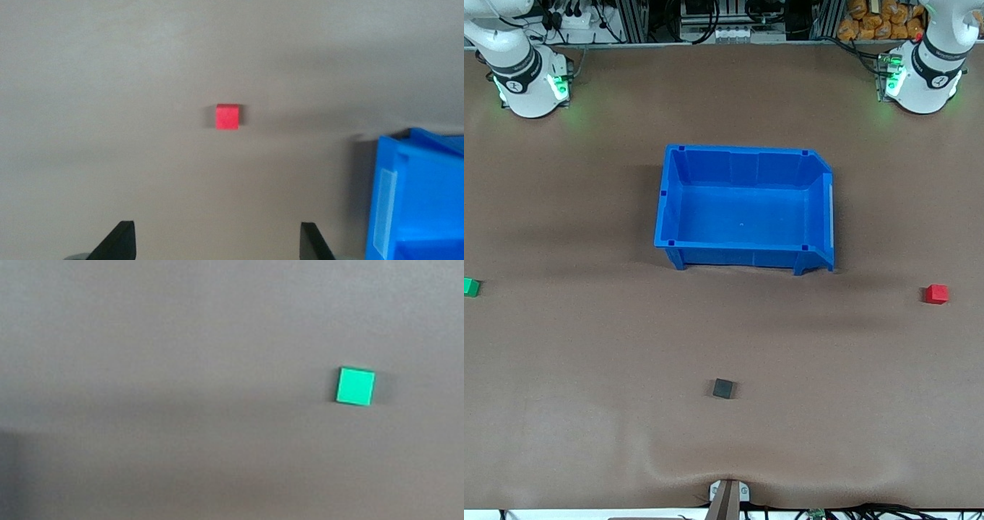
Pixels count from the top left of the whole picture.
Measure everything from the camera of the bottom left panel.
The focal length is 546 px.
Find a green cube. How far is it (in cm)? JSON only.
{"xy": [354, 386], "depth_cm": 57.6}
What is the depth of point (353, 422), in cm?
61.8
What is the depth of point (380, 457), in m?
0.626
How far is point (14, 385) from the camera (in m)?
0.621
